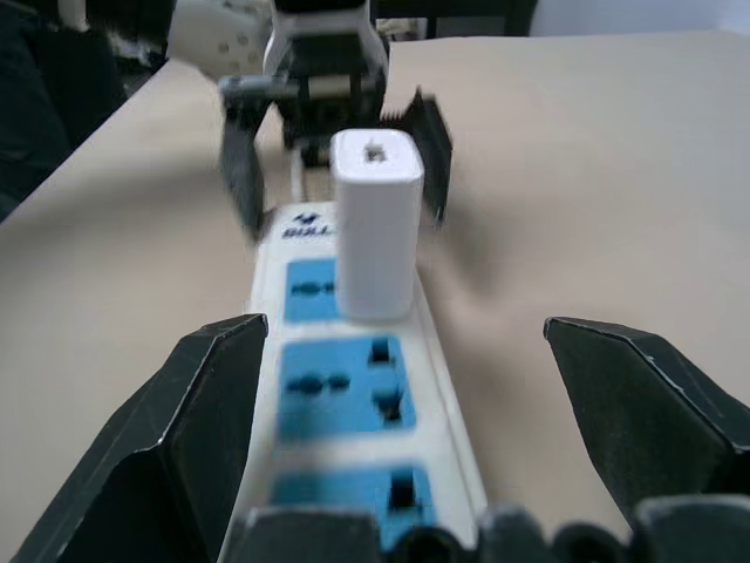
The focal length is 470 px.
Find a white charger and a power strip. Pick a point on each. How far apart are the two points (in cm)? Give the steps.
White charger: pixel (376, 163), depth ~ 12.7 cm
Power strip: pixel (358, 425), depth ~ 11.0 cm
Gap in the image plane ~ 6.7 cm
Depth gap = 12.7 - 11.0 = 1.7 cm
Straight-line distance = sqrt(gap in the image plane**2 + depth gap**2) = sqrt(6.7**2 + 1.7**2) = 6.9 cm
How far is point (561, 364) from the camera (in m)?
0.100
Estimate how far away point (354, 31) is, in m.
0.207
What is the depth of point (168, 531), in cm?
6.2
